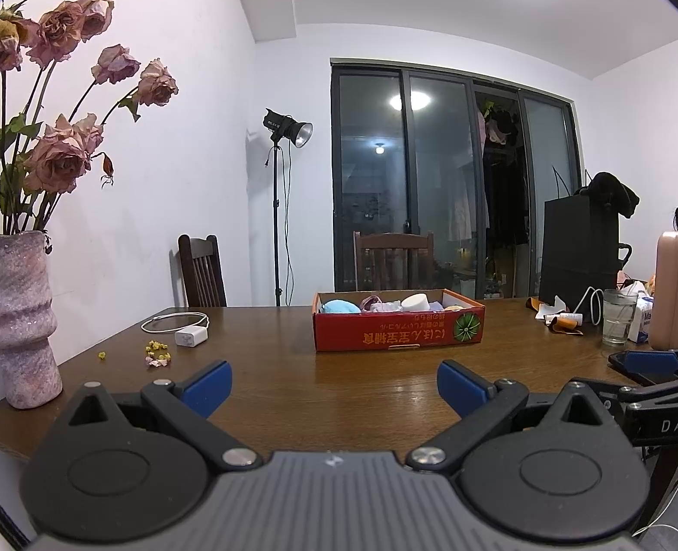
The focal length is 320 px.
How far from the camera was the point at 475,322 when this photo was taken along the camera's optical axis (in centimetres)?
57.0

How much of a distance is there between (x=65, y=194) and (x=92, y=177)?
10.3 centimetres

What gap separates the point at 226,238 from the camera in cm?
166.9

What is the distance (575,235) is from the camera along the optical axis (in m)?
0.683

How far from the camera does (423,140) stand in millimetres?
2305

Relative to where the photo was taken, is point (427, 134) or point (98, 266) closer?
point (98, 266)

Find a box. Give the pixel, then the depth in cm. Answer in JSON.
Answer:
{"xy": [400, 328], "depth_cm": 56.3}

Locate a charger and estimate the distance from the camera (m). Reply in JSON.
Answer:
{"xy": [190, 337], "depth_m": 0.573}

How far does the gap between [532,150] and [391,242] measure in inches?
73.40

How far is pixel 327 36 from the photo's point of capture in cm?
205.1

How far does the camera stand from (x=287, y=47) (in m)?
2.043

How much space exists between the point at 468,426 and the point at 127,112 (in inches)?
37.34

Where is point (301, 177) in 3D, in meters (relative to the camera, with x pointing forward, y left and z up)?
(2.166, 0.258, 0.681)

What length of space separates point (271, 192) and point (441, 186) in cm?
128.1

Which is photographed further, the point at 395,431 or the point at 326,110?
the point at 326,110

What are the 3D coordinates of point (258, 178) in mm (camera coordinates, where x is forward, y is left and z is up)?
(2139, 560, 677)

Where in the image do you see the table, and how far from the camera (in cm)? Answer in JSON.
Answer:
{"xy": [337, 384], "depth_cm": 43.3}

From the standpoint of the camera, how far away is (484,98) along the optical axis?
7.740 feet

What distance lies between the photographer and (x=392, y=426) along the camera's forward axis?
322 mm

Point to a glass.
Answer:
(618, 317)

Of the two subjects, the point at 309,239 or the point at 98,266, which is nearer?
the point at 98,266

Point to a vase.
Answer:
(21,315)
